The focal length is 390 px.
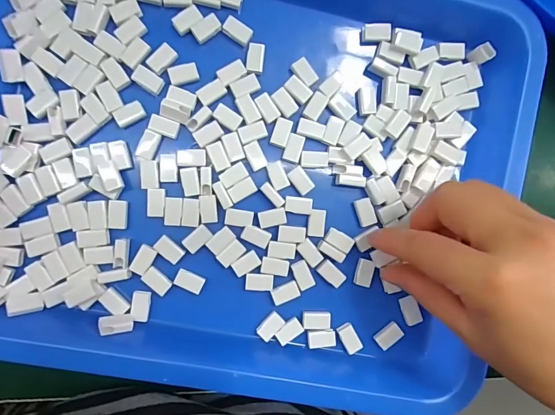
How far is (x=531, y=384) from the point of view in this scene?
0.580ft

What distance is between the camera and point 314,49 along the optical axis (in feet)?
0.82

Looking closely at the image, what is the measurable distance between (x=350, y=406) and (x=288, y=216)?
13.4 cm

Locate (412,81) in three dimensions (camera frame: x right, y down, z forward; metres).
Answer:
(0.088, -0.083, 0.253)

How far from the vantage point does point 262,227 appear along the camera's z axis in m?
0.24

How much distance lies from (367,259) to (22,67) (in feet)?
0.78

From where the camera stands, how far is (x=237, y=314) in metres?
0.25

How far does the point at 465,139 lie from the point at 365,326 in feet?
0.46

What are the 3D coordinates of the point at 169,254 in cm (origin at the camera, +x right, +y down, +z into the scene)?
(-6.7, 2.9, 24.0)

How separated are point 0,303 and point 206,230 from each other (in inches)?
4.90

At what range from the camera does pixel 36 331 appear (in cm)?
22.6

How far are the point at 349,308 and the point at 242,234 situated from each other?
0.09 m

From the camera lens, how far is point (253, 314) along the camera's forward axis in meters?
0.25

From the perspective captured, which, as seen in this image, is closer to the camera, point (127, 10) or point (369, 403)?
point (127, 10)

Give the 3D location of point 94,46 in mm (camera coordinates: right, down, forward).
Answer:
(-109, -96, 230)

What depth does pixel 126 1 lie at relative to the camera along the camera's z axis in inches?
9.16

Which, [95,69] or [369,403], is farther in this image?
[369,403]

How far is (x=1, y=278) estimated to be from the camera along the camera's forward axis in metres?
0.23

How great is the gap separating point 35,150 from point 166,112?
0.262 feet

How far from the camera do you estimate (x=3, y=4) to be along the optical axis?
8.51 inches
